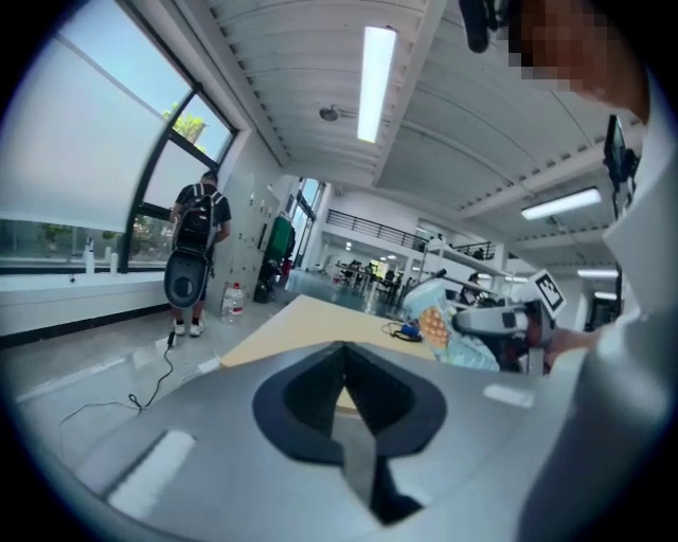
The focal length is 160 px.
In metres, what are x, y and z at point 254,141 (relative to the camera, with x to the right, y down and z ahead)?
(-1.249, -1.793, 1.789)

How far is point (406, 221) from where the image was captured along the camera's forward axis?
15.967 feet

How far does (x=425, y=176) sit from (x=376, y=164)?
31.52 inches

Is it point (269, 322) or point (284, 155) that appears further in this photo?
point (284, 155)

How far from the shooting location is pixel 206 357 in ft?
3.405

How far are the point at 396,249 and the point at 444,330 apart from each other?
5.091 m

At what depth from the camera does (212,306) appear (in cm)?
163.8

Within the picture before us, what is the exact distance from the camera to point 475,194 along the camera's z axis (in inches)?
79.85

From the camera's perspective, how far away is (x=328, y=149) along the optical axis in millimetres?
2243

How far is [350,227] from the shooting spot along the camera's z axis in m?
4.991

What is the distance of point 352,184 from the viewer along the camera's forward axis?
272.8 centimetres

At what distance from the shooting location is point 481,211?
211.1 cm

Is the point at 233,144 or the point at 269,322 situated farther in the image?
the point at 233,144

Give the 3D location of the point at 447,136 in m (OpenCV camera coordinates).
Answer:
(1.185, -1.447, 1.288)

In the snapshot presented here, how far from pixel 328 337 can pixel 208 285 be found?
1842mm

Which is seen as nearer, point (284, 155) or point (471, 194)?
point (471, 194)

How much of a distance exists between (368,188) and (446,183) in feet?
4.411
